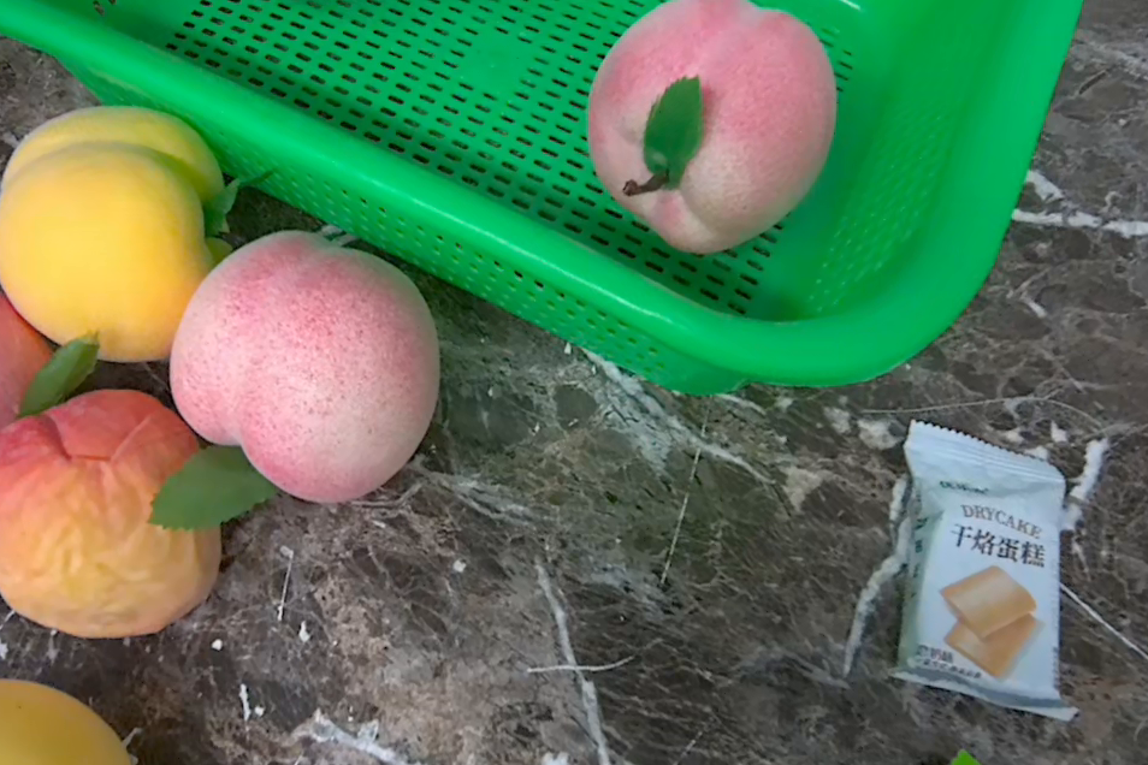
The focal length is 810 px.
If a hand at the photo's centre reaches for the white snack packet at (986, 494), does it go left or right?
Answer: Right
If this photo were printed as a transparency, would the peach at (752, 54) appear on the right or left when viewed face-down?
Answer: Left
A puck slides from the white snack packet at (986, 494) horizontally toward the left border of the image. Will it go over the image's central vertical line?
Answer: Yes
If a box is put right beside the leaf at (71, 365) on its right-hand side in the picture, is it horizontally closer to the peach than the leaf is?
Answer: Yes
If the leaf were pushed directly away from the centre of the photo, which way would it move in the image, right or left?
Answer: Left
